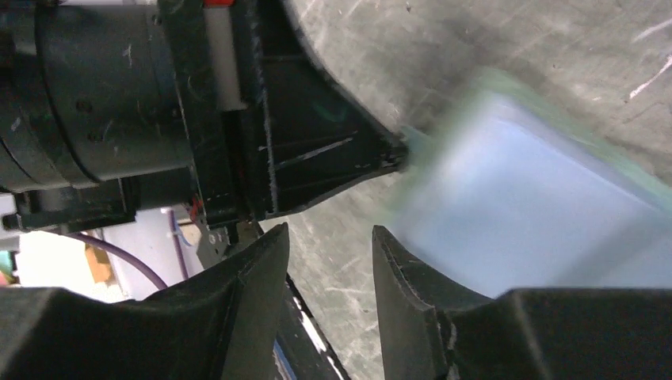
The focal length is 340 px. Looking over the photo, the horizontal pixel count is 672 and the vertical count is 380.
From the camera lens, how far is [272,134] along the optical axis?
0.135 metres

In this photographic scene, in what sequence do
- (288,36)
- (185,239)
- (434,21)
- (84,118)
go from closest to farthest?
(84,118) → (288,36) → (434,21) → (185,239)

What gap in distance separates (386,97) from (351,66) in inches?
1.32

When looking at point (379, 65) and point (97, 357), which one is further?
point (379, 65)

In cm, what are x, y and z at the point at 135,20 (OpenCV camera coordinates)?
(-6.2, -5.0, 10.2)

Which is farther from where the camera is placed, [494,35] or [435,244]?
[435,244]

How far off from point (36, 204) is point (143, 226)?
30.2 centimetres

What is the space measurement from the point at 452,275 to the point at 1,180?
0.184 m

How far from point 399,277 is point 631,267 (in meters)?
0.103

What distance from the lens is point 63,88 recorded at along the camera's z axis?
0.308 ft

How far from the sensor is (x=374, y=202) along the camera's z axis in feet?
0.694

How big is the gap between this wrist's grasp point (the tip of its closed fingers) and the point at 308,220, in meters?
0.113

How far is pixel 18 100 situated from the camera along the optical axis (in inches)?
3.55

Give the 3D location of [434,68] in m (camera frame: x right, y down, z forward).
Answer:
(0.046, -0.060, 0.172)

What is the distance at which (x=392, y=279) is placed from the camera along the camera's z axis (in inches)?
3.45

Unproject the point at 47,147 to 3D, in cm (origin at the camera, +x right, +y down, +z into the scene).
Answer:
(-8.4, -1.2, 9.7)

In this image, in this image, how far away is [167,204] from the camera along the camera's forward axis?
13.61 inches

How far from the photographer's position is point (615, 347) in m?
0.030

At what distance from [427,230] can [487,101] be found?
0.073m

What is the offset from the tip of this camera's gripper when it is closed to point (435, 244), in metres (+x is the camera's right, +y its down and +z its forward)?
(0.056, 0.011, 0.036)

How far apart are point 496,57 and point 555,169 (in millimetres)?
55

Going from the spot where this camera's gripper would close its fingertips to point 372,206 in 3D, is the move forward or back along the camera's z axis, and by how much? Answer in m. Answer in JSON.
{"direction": "forward", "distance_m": 0.064}

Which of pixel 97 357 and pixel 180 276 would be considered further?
pixel 180 276

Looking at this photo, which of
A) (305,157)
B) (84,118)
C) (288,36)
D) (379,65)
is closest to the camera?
(84,118)

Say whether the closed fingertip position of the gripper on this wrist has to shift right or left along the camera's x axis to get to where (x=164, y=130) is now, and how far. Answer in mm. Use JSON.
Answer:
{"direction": "left", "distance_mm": 50}

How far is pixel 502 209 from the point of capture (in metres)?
0.158

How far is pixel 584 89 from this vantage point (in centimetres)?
13.0
